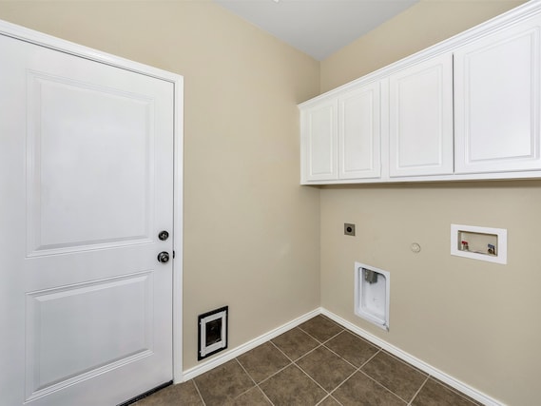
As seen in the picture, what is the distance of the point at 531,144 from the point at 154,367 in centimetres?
246

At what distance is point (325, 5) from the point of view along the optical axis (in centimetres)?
176

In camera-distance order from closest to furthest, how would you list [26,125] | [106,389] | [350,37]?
[26,125], [106,389], [350,37]

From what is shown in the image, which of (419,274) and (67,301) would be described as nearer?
(67,301)

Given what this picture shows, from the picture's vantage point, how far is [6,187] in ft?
3.59

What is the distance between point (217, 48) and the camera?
175 cm

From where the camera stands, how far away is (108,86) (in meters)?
1.33

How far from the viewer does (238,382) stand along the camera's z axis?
161cm

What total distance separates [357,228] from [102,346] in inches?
81.1

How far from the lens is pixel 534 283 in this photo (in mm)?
1297

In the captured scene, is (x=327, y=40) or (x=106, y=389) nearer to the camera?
(x=106, y=389)

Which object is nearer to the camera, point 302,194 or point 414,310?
point 414,310

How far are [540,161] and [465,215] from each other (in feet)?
1.73

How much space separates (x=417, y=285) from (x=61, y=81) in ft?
8.61

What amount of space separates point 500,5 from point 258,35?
162 centimetres

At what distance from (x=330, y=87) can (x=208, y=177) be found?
163cm

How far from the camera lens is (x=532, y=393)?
1313mm

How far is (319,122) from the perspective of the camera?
2108mm

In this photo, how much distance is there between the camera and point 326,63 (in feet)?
8.01

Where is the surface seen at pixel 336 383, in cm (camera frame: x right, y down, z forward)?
(45, 125, 160)

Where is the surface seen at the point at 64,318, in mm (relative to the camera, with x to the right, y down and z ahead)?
(-1123, 625, 1246)

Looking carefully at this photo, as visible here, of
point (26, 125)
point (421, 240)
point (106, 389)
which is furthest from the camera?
point (421, 240)

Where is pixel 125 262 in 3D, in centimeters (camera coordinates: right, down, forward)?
(-89, 37, 141)
